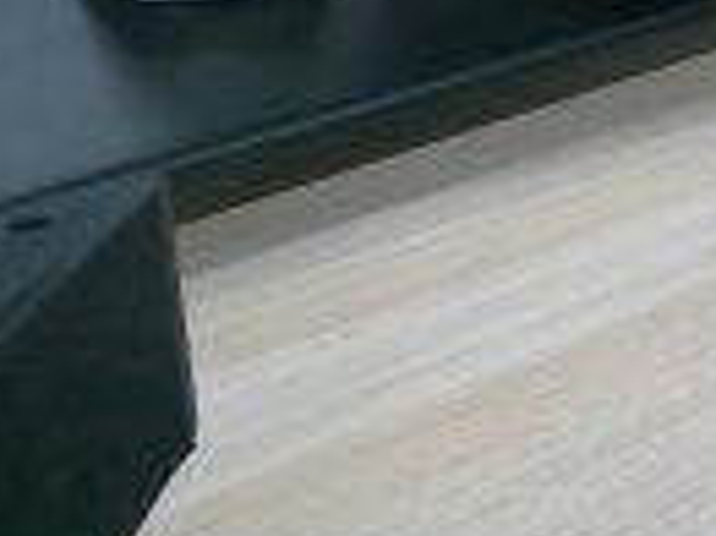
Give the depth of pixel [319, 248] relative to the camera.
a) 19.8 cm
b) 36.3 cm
a) 19.8 cm
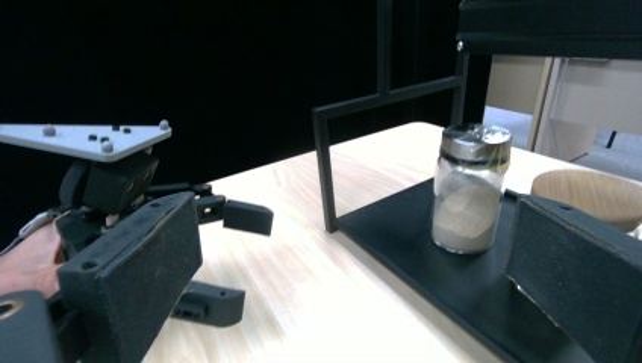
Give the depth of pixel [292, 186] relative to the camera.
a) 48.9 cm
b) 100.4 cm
a) 48.9 cm
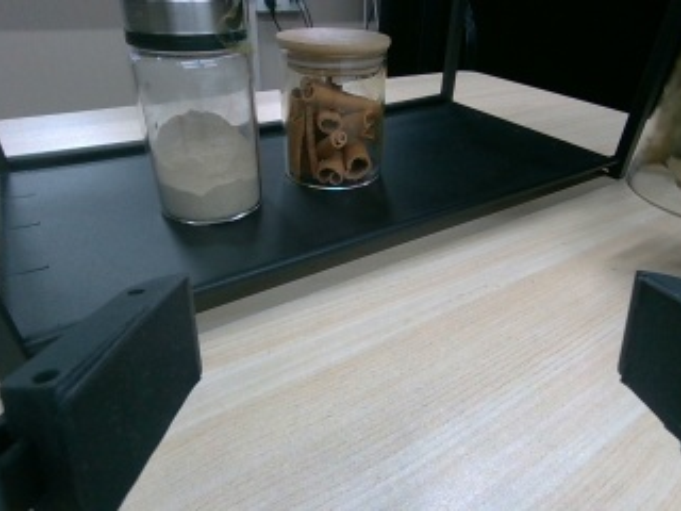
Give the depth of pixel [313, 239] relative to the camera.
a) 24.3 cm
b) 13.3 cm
a) 24.3 cm
